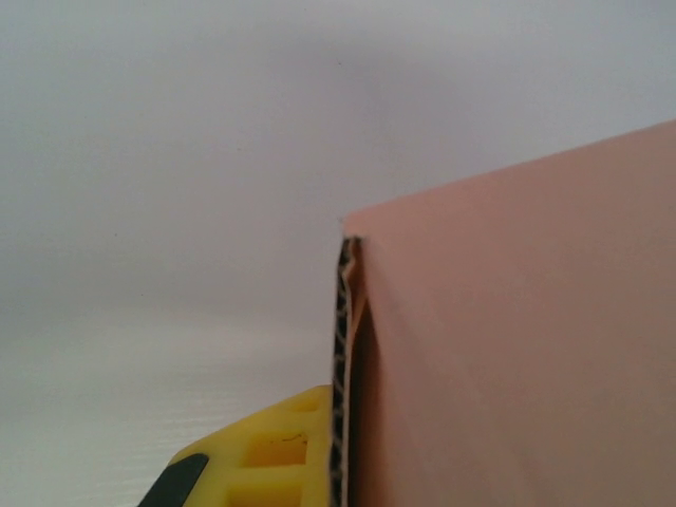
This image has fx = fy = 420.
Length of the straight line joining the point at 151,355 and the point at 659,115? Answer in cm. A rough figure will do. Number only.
45
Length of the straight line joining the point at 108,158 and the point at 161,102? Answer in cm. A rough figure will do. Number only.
4
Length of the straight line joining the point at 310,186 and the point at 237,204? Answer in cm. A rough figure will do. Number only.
4
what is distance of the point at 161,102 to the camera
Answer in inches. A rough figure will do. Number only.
9
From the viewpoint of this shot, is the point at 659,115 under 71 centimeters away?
Yep
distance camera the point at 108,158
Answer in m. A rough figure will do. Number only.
0.20
